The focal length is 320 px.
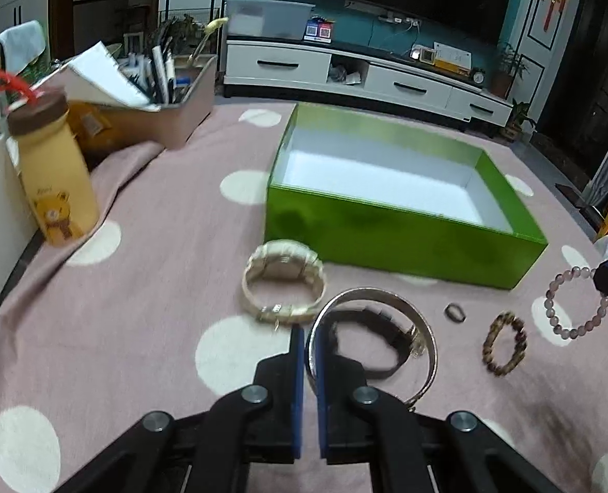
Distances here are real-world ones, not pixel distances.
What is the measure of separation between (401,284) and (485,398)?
13.2 cm

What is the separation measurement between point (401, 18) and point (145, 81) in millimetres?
2054

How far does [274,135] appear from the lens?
465 millimetres

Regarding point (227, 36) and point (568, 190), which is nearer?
point (227, 36)

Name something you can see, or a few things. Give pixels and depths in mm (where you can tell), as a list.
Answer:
- yellow bear bottle (57,173): 214 mm
- black band (385,332)
- small ring (455,312)
- gold watch (284,289): 263 mm
- brown bead bracelet (505,343)
- silver bangle (372,293)

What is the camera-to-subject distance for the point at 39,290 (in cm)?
21.0

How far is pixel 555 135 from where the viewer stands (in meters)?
2.216

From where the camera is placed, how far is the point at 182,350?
0.208 m

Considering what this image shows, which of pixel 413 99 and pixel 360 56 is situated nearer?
pixel 360 56

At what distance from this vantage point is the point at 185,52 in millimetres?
1570

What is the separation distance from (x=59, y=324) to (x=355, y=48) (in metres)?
2.070

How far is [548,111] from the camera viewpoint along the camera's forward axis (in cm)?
212.4

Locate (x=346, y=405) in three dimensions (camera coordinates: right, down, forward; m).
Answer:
(0.011, 0.042, 0.075)

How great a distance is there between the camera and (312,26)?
5.119 feet

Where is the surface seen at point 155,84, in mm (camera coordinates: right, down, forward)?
(-209, -229, 371)

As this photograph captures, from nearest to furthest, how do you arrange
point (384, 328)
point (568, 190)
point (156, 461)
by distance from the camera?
point (156, 461) → point (384, 328) → point (568, 190)

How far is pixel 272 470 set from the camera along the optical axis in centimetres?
15.8

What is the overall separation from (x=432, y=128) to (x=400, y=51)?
5.749 ft
